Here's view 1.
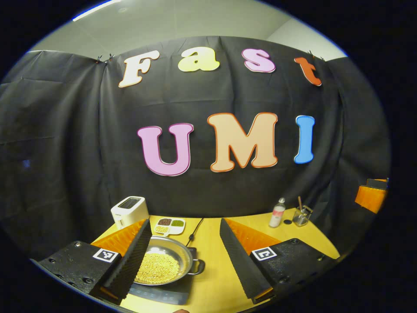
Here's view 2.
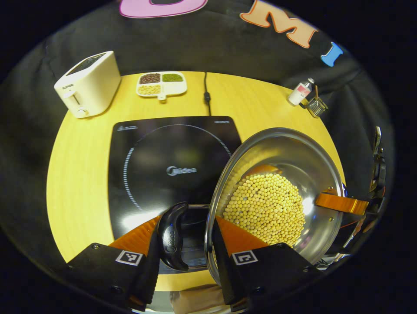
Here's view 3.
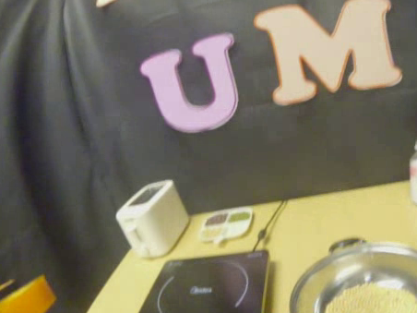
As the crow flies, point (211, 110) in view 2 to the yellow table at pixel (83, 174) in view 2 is 36.3 cm.
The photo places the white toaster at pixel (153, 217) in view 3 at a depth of 81.6 cm.
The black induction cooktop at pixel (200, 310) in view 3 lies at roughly 47.7 cm from the camera.
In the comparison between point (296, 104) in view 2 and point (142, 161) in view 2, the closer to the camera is point (142, 161) in view 2.
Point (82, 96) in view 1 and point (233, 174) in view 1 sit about 103.2 cm from each other.
